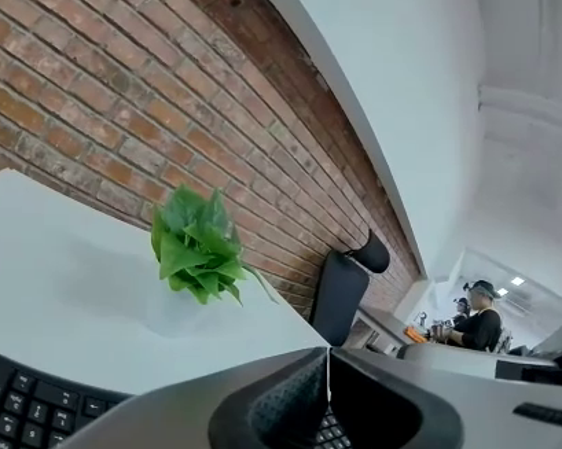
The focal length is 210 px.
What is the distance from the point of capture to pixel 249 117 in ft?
1.90

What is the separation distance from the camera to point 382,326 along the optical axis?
46.65 inches

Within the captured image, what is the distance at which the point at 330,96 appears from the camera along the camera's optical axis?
678 mm

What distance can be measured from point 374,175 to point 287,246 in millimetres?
570

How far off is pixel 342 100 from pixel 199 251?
2.181 ft

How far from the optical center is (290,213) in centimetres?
79.0

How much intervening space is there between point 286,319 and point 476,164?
2.55 m

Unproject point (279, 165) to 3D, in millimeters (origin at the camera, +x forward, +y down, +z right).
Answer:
(690, -196, -7)

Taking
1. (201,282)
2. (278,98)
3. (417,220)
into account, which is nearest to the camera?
(201,282)

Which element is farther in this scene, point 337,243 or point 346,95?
point 337,243

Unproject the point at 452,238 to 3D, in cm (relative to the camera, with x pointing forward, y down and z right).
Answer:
(222.7, 13.4, 231.8)

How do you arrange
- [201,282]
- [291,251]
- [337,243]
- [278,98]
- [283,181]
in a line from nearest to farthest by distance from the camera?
1. [201,282]
2. [278,98]
3. [283,181]
4. [291,251]
5. [337,243]

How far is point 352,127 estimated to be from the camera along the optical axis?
78.0 cm

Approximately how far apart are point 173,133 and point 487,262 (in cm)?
341.6

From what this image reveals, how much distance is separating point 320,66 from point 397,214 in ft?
3.16

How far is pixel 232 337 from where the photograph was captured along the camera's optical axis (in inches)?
13.12

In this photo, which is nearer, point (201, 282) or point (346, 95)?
point (201, 282)

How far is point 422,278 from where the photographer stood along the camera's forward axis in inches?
88.53

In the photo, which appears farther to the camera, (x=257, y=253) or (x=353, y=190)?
(x=353, y=190)

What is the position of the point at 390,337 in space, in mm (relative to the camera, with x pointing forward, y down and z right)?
(1100, 735, 697)

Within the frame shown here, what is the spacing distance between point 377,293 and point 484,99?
1948 mm

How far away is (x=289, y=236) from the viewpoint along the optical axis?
0.83 metres

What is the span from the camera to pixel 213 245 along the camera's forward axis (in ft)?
0.76
